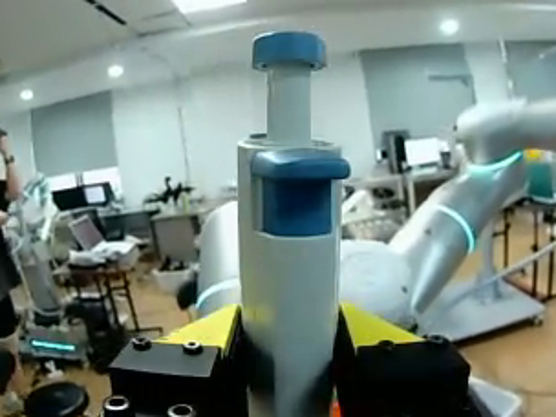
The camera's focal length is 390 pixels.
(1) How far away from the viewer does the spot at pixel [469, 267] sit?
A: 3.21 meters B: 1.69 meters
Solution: A
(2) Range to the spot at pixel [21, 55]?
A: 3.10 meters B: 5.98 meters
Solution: A
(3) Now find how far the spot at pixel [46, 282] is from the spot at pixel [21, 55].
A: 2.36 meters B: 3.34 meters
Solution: A
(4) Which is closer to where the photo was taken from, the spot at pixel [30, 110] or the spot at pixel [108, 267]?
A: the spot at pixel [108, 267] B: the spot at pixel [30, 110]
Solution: A
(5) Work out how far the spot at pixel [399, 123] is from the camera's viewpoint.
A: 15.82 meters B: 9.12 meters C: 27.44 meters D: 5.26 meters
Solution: D
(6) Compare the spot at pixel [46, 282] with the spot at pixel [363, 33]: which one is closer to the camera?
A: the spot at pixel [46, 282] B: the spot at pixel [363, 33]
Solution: A
